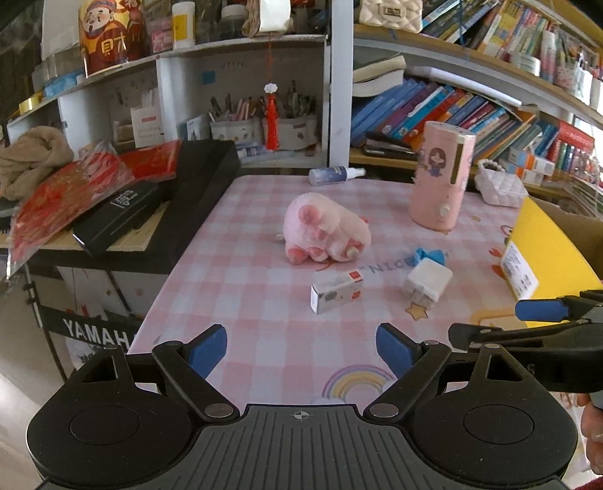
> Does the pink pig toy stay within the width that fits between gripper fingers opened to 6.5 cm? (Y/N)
N
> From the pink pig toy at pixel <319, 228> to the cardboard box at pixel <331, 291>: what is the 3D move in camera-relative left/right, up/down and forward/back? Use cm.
1.0 right, then 6.4 down, then 3.5 back
